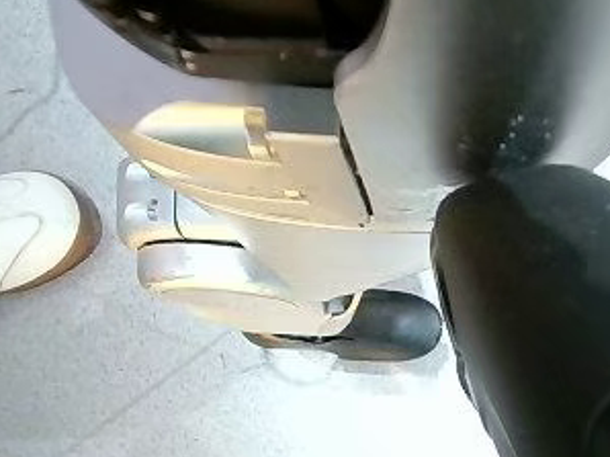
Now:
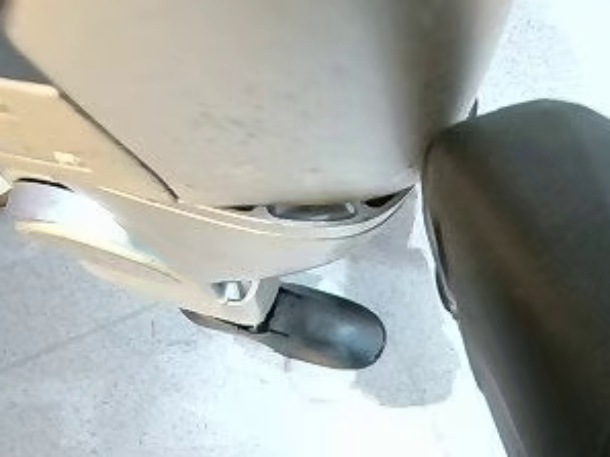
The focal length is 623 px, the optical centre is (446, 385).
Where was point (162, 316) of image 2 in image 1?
[228, 347]
